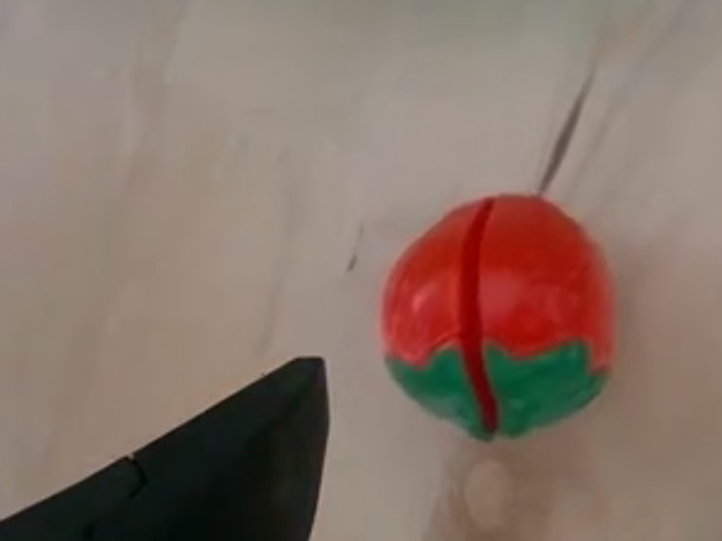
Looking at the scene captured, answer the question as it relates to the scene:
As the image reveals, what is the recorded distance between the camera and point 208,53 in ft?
0.64

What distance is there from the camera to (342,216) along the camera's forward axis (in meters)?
0.18

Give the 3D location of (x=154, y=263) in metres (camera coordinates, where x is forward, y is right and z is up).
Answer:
(0.194, -0.048, 0.002)

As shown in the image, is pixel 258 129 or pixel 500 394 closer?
pixel 500 394

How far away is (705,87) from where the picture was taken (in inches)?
6.43

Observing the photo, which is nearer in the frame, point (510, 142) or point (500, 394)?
point (500, 394)

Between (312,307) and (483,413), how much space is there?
62mm

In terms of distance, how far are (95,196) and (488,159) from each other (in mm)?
95

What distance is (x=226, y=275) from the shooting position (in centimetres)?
18.9

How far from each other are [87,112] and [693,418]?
0.16 metres

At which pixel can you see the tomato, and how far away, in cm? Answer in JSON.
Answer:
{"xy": [495, 314], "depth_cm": 12.5}

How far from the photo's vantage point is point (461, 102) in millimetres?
178

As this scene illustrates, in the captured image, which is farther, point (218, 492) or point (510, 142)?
point (510, 142)

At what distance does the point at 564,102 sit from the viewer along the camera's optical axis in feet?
0.56

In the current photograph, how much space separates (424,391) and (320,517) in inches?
2.28

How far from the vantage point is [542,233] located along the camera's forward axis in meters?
0.13

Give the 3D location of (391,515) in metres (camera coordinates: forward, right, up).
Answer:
(0.171, 0.007, -0.052)

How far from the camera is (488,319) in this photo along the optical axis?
0.12 m
